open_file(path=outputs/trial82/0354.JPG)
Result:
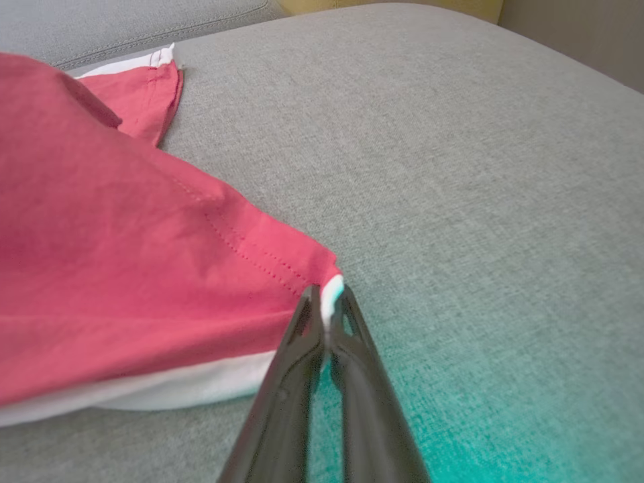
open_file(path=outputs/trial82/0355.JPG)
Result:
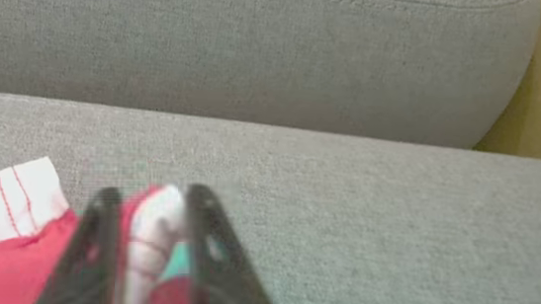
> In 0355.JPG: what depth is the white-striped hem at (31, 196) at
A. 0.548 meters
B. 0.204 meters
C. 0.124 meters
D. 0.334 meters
C
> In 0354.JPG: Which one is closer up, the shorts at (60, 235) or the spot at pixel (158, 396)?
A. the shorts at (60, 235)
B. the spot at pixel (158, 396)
B
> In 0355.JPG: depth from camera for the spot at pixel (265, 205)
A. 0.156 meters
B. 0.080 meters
A
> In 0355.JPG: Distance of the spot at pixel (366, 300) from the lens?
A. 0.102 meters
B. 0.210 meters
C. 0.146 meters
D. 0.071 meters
C
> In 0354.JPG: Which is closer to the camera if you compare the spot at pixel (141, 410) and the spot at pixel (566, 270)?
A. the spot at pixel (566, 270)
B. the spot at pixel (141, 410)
B
